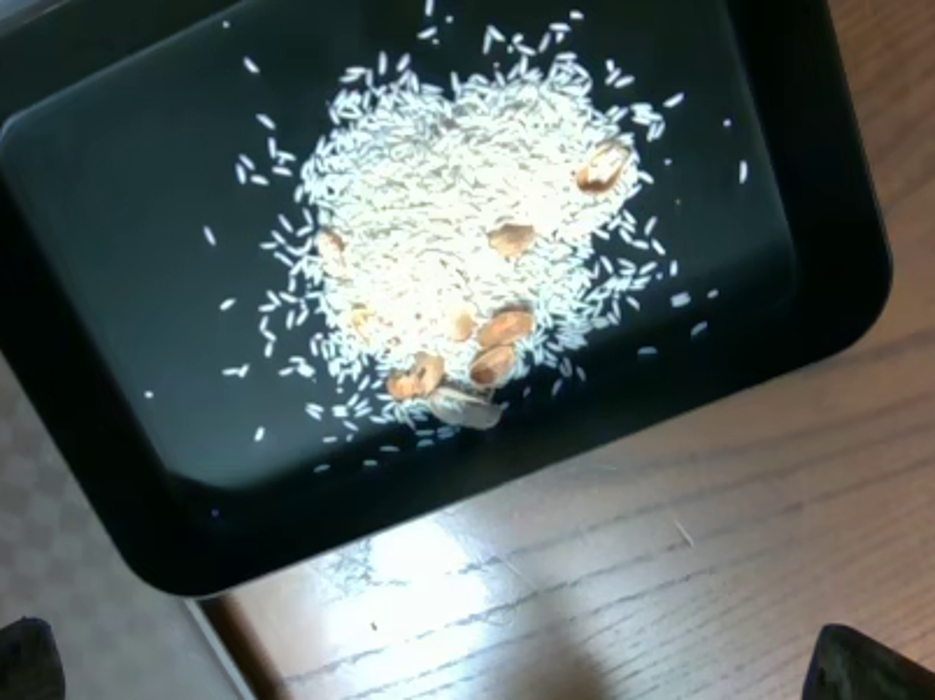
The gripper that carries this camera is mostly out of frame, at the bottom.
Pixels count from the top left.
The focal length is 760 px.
In the gripper's frame of reference, is the black tray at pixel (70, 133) up or down from the jaws' axis, and how much (cm)?

Up by 5.1 centimetres

How much further along its pointing direction must the tool tip go to reach the level of the black tray (cm)?

20.2 centimetres

